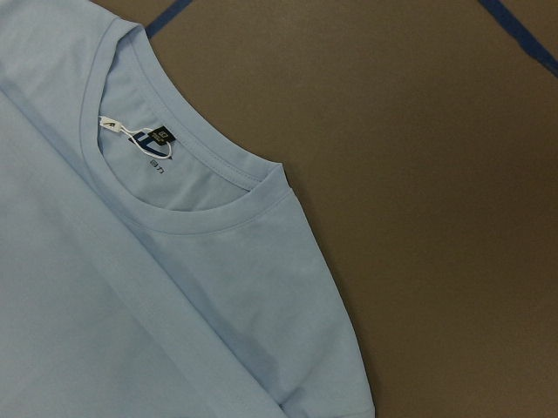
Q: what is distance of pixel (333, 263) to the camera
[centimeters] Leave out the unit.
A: 27.1
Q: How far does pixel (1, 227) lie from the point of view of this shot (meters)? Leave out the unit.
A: 0.337
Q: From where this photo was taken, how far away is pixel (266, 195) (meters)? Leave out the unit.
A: 0.285
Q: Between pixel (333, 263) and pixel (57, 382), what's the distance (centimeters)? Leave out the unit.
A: 23.5
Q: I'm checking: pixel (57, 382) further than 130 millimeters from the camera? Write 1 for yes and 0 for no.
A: 1
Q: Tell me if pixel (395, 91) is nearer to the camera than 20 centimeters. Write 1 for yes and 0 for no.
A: 0
